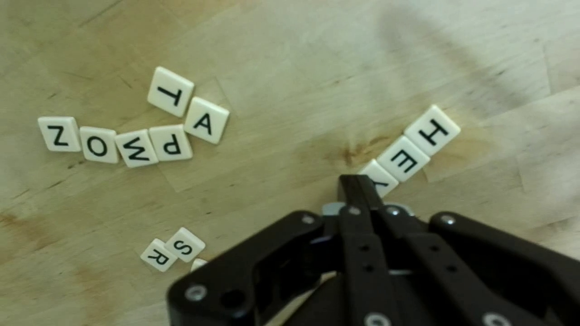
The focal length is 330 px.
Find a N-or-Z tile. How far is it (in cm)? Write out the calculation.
Location: (60, 135)
Endpoints: (41, 134), (78, 134)
Apparent span = 78 - 41 = 37 px
Physical span ≈ 2.0 cm
Distance from the camera = focal length × physical span / apparent span = 330 × 2.0 / 37 = 17.8 cm
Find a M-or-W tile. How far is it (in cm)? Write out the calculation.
Location: (136, 148)
Endpoints: (130, 132), (142, 166)
Apparent span = √((142 - 130)² + (166 - 132)²) = 36 px
Physical span ≈ 1.9 cm
Distance from the camera = focal length × physical span / apparent span = 330 × 1.9 / 36 = 17.4 cm
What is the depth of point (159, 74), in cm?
15.6
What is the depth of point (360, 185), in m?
0.15
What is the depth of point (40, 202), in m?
0.20
